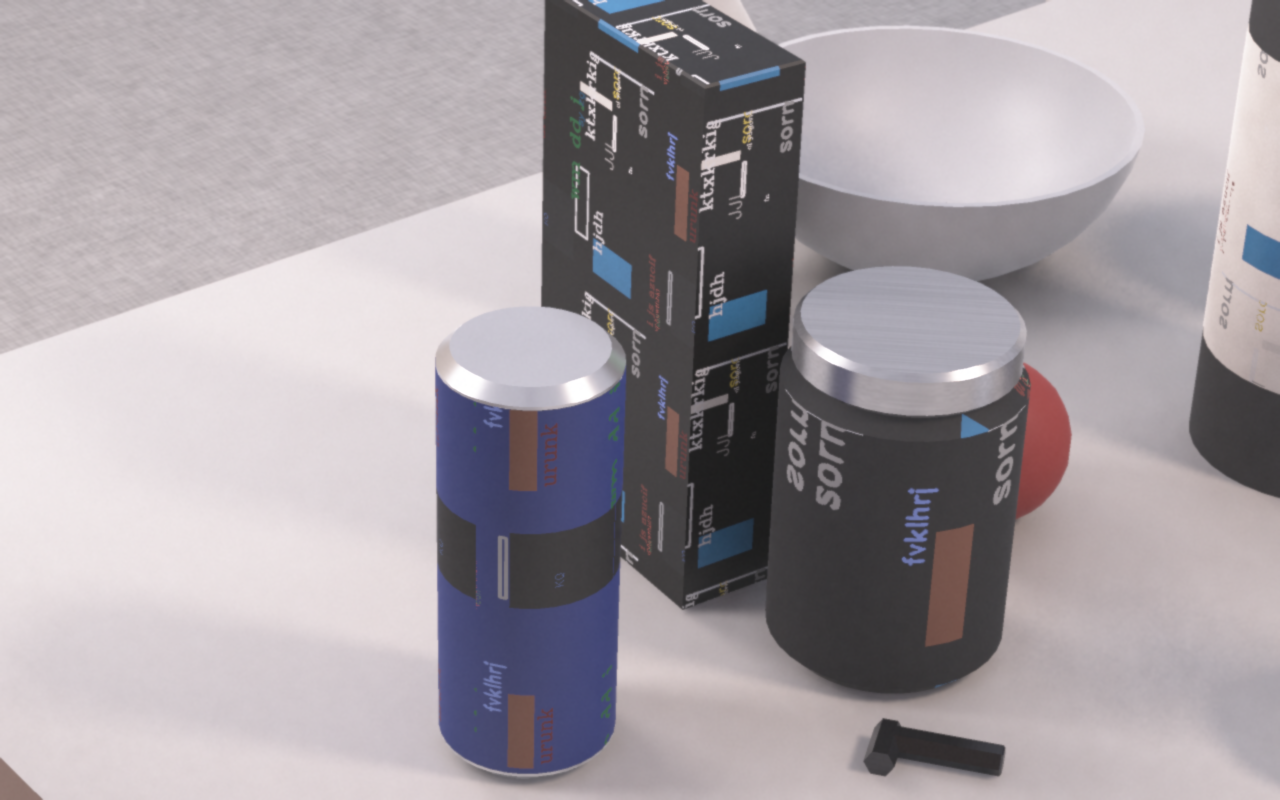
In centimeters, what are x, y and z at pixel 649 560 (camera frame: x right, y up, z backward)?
(0.3, -5.2, -91.8)

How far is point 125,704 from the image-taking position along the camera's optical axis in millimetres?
859

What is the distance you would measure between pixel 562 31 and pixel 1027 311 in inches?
11.27

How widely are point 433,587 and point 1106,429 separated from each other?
0.258 metres

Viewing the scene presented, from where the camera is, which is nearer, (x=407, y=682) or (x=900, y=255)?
(x=407, y=682)

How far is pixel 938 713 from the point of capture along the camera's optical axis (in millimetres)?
867

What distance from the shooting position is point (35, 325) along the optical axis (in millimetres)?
2388

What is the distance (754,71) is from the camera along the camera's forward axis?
825 mm

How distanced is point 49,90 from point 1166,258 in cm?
185.6

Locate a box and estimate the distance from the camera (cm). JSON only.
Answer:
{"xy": [678, 263], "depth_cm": 85.4}

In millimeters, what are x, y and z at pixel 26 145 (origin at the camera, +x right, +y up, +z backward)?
(-581, 241, -2683)

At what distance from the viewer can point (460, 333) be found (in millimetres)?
789

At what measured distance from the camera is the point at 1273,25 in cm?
91.3

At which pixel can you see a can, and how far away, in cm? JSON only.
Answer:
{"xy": [528, 538], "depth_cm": 78.6}

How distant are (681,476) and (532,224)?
27.5 centimetres

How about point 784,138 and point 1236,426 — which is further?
point 1236,426

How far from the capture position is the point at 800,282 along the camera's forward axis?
1.103 m

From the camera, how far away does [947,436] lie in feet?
2.699

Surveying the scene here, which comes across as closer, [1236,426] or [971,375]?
[971,375]
